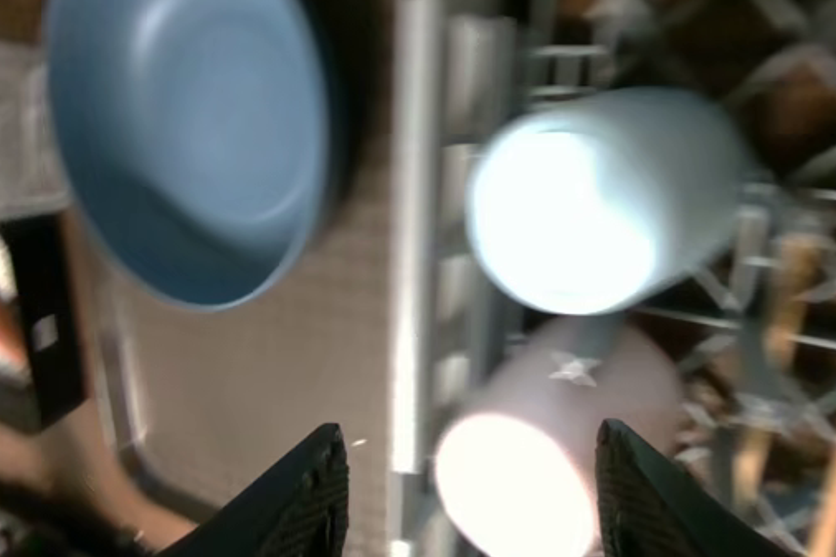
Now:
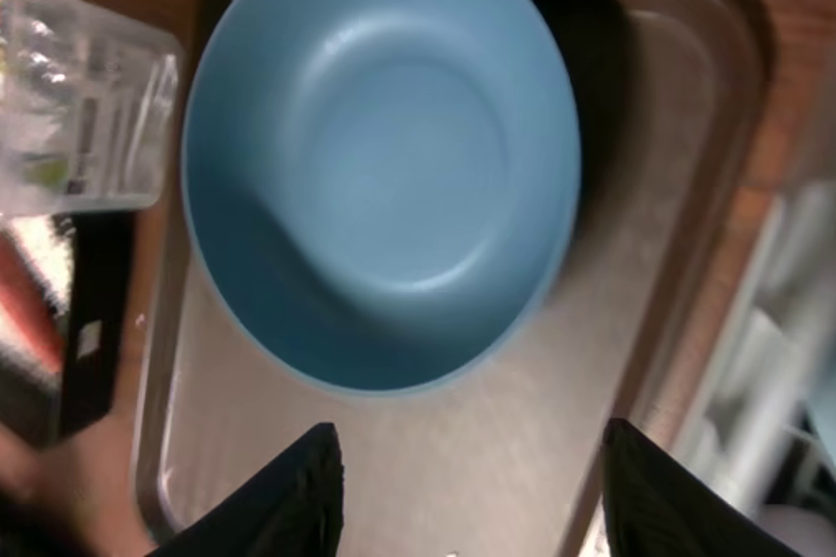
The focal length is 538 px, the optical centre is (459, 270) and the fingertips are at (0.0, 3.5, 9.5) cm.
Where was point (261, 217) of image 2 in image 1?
[140, 188]
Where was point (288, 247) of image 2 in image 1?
[169, 209]
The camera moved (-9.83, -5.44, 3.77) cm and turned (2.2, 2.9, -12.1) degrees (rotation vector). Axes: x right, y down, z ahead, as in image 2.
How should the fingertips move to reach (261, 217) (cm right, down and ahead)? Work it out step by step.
In image 1: (140, 188)
Lens distortion: small
Without the rotation = (140, 188) rotated by (-2.2, -2.9, 12.1) degrees = (128, 137)
Parallax in x = 128 - 261 = -133 px
Pixels from centre = 128 - 459 = -331 px
Depth = (focal length * move right - pixels from centre * move ahead) / parallax = (538 * (-9.83) - (-331) * 3.77) / (-133) = (-5288.54 - (-1247.87)) / (-133) = -4040.67 / (-133) = 30.4 cm
Right of the camera = (x - centre x) * depth / focal length = (261 - 459) * 30.4 / 538 = -11.2 cm
Down from the camera = (y - centre y) * depth / focal length = (217 - 270) * 30.4 / 538 = -3.0 cm
From the fingertips = (right, down, depth) - fingertips = (-11.2, -3.0, 30.4) - (0.0, 3.5, 9.5) = (-11.2, -6.5, 20.9) cm
If I closed now, would that point be between the fingertips? no
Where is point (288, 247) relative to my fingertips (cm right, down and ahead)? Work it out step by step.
In image 1: (169, 209)
Lens distortion: small
Without the rotation = (169, 209) rotated by (-2.2, -2.9, 12.1) degrees = (153, 165)
Parallax in x = 153 - 288 = -135 px
Pixels from centre = 153 - 459 = -306 px
Depth = (focal length * move right - pixels from centre * move ahead) / parallax = (538 * (-9.83) - (-306) * 3.77) / (-135) = (-5288.54 - (-1153.62)) / (-135) = -4134.92 / (-135) = 30.6 cm
Right of the camera = (x - centre x) * depth / focal length = (288 - 459) * 30.6 / 538 = -9.7 cm
Down from the camera = (y - centre y) * depth / focal length = (247 - 270) * 30.6 / 538 = -1.3 cm
From the fingertips = (right, down, depth) - fingertips = (-9.7, -1.3, 30.6) - (0.0, 3.5, 9.5) = (-9.7, -4.8, 21.1) cm
If I closed now, would that point be between the fingertips? no
